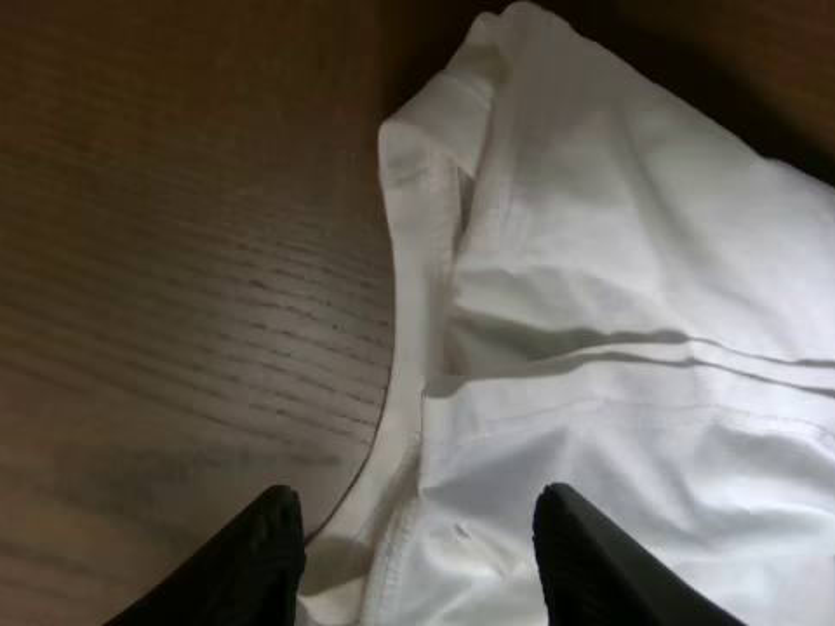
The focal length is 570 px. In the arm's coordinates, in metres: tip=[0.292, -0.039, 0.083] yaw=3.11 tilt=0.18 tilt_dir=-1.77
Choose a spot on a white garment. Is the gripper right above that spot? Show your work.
White garment: at (684, 329)
Going straight down, the gripper lands at: (410, 337)
Offset right in the picture ≈ 0.084 m
Offset up in the picture ≈ 0.008 m
Picture right, in the arm's axes = (cos(yaw), sin(yaw)) = (cos(3.11), sin(3.11)) = (-1.000, 0.032)
Picture up, in the arm's axes = (-sin(yaw), cos(yaw)) = (-0.032, -1.000)
Move = offset right × picture right + offset up × picture up = 0.084 × (-1.000, 0.032) + 0.008 × (-0.032, -1.000) = (-0.084, -0.005) m
Target = tip + move = (0.292, -0.039) + (-0.084, -0.005) = (0.208, -0.044) m
Distance to move = √((-0.084)² + (-0.005)²) = 0.084 m
Lined up (within 0.02 m)? 0.084 ≥ 0.02, so no
